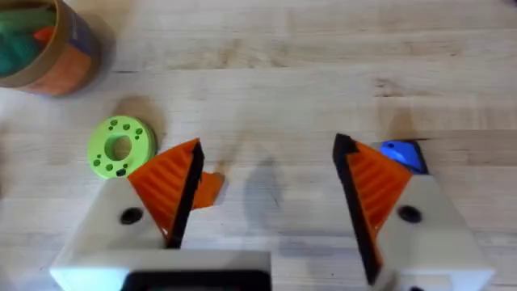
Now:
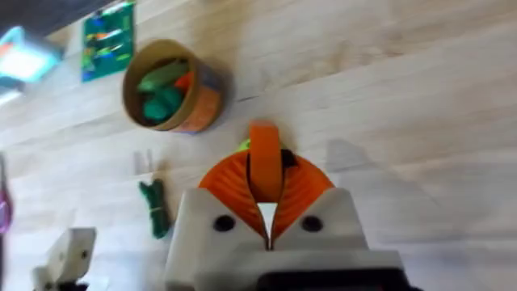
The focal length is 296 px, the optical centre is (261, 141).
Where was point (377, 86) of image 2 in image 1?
[255, 90]
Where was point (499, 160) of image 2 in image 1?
[335, 176]
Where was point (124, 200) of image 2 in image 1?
out of view
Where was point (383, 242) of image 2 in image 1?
[227, 237]
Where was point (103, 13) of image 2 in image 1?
out of view
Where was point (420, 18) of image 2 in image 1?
[304, 38]
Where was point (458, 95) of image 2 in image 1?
[317, 114]
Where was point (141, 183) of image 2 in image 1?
out of view
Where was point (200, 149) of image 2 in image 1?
[58, 114]
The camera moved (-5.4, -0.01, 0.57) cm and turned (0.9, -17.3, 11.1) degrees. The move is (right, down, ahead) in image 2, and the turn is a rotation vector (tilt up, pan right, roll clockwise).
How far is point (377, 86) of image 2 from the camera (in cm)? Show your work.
Match in image 1: (255, 90)
Lens distortion: small
Corrected for the turn = (255, 90) rotated by (-0.9, 17.3, -11.1) degrees = (336, 86)
Shift in x = 336 - 377 = -41 px
Pixels from centre = 336 - 261 = 75 px
Depth = (focal length · move right - pixels from centre · move ahead) / shift = (296 · (-5.4) - 75 · 0.57) / (-41) = (-1598.4 - 42.75) / (-41) = -1641.15 / (-41) = 40.0 cm
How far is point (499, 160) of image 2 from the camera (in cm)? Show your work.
Match in image 1: (335, 176)
Lens distortion: small
Corrected for the turn = (335, 176) rotated by (-0.9, 17.3, -11.1) degrees = (448, 159)
Shift in x = 448 - 499 = -51 px
Pixels from centre = 448 - 261 = 187 px
Depth = (focal length · move right - pixels from centre · move ahead) / shift = (296 · (-5.4) - 187 · 0.57) / (-51) = (-1598.4 - 106.59) / (-51) = -1704.99 / (-51) = 33.4 cm
